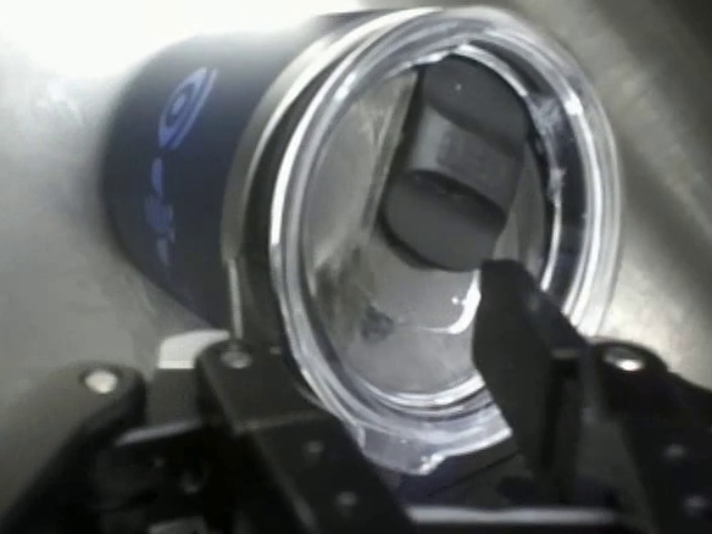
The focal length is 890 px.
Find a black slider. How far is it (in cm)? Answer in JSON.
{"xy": [452, 177], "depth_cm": 17.2}
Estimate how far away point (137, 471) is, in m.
0.12
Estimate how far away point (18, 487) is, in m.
0.10
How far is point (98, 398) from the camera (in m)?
0.11
